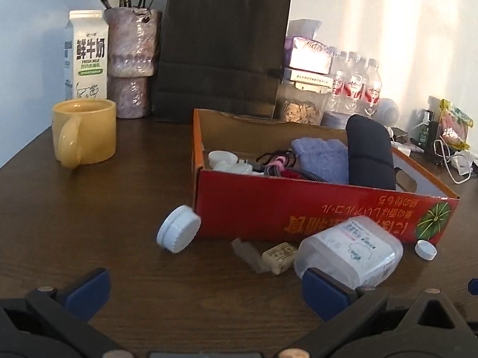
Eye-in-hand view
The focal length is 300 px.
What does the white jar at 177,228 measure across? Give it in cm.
4.0
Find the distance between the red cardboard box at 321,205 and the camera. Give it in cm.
26.5
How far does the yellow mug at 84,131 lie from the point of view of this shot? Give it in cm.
36.8
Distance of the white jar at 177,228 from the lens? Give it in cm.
23.9
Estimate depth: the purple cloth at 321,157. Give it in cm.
36.2
